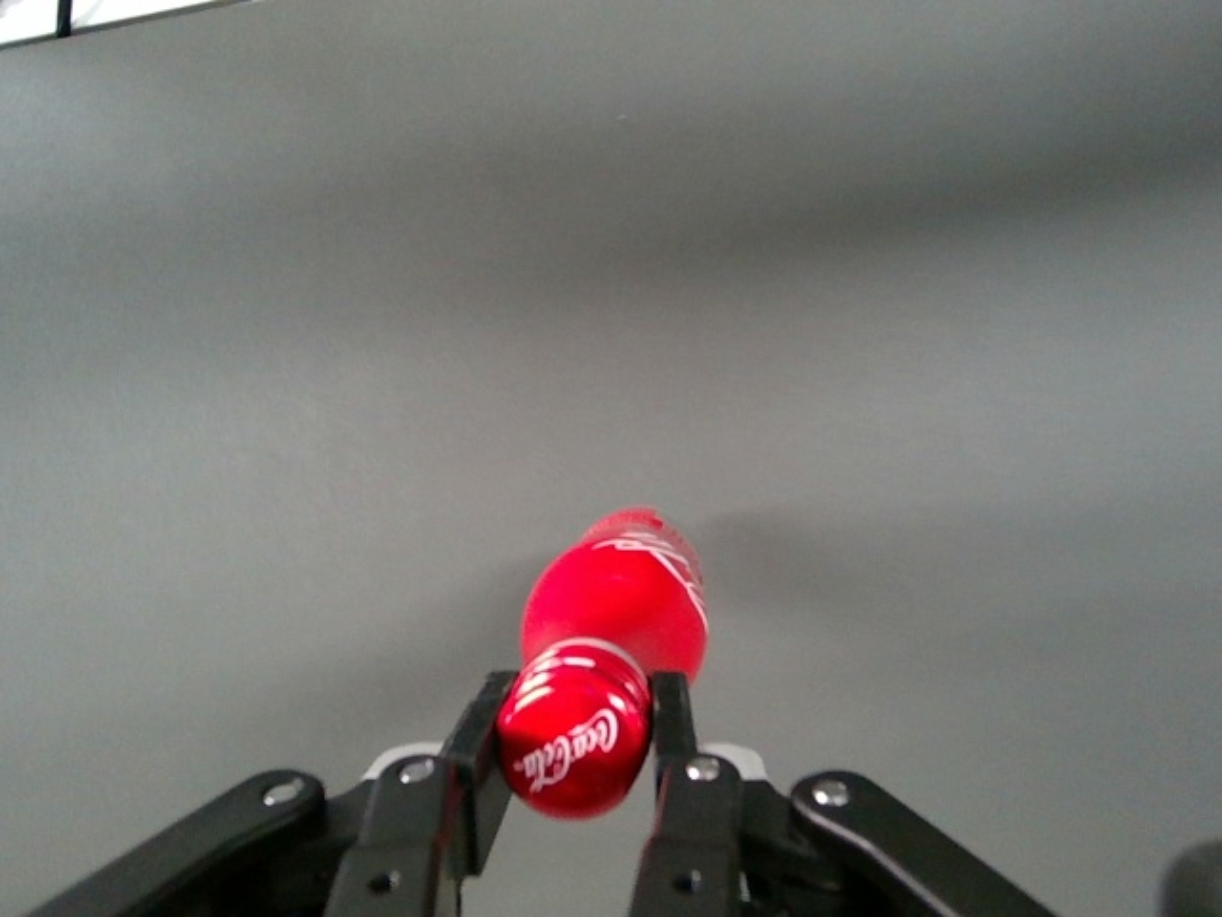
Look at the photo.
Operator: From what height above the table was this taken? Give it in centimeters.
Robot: 40.2 cm
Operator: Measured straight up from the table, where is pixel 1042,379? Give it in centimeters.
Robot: 0.0 cm
